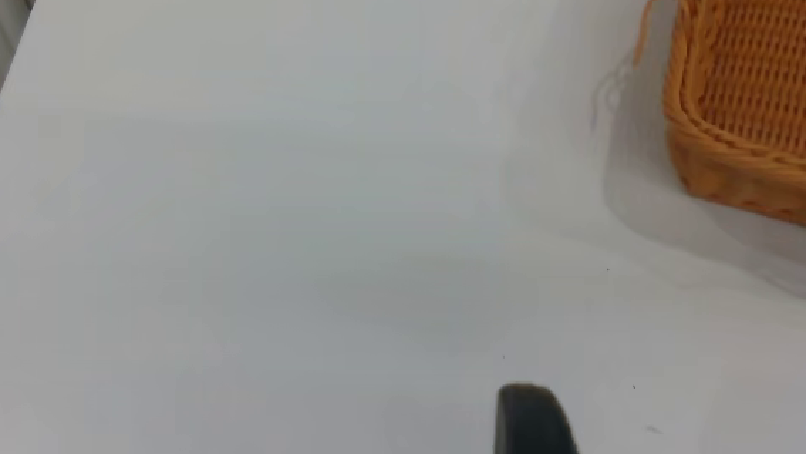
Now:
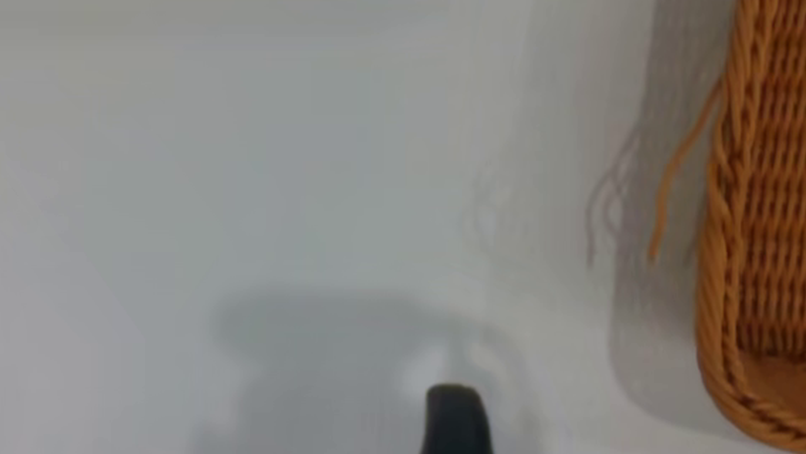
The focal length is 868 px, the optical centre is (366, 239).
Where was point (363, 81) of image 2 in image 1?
[435, 3]
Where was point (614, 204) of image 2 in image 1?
[613, 93]
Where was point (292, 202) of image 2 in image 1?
[372, 68]
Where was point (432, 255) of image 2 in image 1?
[473, 111]
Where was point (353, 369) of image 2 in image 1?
[402, 175]
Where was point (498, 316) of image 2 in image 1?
[518, 153]
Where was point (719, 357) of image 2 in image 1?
[678, 100]
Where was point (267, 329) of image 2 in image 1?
[341, 143]
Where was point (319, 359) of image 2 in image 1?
[377, 166]
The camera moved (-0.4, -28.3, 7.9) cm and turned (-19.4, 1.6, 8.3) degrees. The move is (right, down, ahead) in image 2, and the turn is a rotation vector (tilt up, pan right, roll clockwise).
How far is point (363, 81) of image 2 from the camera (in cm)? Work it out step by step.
Same point in image 1: (435, 3)
Lens distortion: small
Corrected for the turn = (435, 3) rotated by (19.4, -1.6, -8.3) degrees = (356, -366)
Disparity in y = -366 - 81 = -447 px
Pixels from centre = -366 - 239 = -605 px
Depth = (focal length * move down - pixels from centre * move ahead) / disparity = (868 * (-28.3) - (-605) * 7.9) / (-447) = (-24564.4 - (-4779.5)) / (-447) = -19784.9 / (-447) = 44.3 cm
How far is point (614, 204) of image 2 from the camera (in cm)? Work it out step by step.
Same point in image 1: (613, 93)
Lens distortion: small
Corrected for the turn = (613, 93) rotated by (19.4, -1.6, -8.3) degrees = (568, -277)
Disparity in y = -277 - 204 = -481 px
Pixels from centre = -277 - 239 = -516 px
Depth = (focal length * move down - pixels from centre * move ahead) / disparity = (868 * (-28.3) - (-516) * 7.9) / (-481) = (-24564.4 - (-4076.4)) / (-481) = -20488 / (-481) = 42.6 cm
